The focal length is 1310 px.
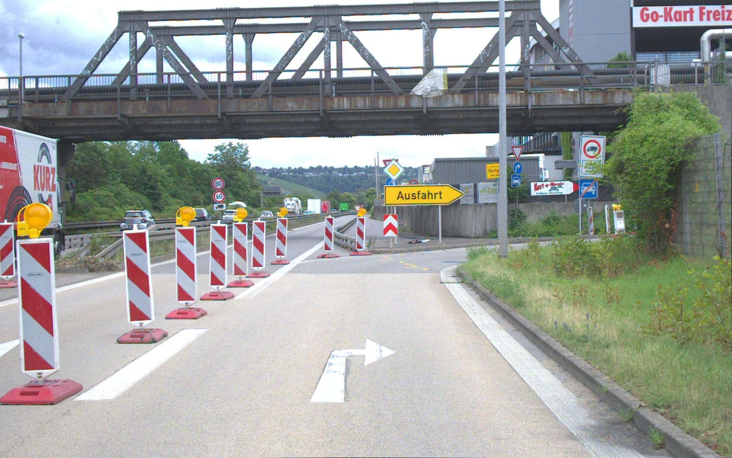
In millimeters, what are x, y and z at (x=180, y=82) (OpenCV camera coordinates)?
(-8974, -6922, 64155)

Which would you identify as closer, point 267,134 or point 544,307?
point 544,307

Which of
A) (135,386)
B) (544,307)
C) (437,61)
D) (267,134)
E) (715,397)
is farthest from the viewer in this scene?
(267,134)

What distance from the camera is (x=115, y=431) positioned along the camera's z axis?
9014 mm

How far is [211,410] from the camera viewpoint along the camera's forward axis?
32.5ft

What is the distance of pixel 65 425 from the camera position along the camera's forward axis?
924 centimetres

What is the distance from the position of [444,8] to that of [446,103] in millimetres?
5472

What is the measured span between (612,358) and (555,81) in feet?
188

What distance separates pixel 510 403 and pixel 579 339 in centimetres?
374

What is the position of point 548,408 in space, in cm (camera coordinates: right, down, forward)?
(144, 142, 1015)

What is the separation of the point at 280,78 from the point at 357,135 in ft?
22.2

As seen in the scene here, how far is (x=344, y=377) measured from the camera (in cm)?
1203

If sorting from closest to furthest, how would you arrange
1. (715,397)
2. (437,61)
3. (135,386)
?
(715,397) < (135,386) < (437,61)

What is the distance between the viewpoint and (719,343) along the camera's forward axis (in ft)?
45.5

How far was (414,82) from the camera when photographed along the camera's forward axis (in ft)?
225

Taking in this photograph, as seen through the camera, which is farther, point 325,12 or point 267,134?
point 267,134

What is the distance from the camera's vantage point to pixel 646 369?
1059 centimetres

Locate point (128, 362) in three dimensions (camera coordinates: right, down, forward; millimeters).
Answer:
(-2332, 1363, 12955)

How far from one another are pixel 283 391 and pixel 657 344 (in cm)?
392

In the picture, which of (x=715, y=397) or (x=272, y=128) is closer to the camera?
(x=715, y=397)

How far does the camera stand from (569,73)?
67.4 meters

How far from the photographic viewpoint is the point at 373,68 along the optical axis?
63.0 meters

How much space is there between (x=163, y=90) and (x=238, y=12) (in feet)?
22.3
